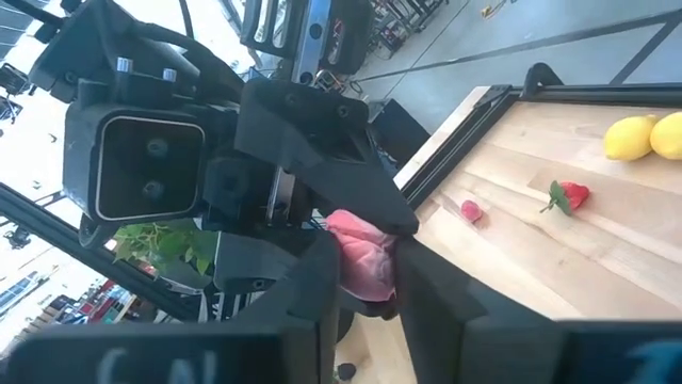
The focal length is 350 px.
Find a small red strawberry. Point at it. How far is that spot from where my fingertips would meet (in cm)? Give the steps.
Where the fingertips would meet: at (374, 251), depth ≈ 10.9 cm
Small red strawberry: at (569, 193), depth ≈ 39.0 cm
Ahead = object depth - fingertip depth = 39.0 - 10.9 = 28.1 cm
Right of the fingertips ≈ 24.9 cm
Down from the fingertips ≈ -1.7 cm
Total distance = √(ahead² + right² + down²) = √(28.1² + 24.9² + (-1.7)²) = 37.6 cm
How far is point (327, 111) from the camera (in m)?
0.14
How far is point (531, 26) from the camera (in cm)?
293.7
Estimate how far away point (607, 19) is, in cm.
215.0
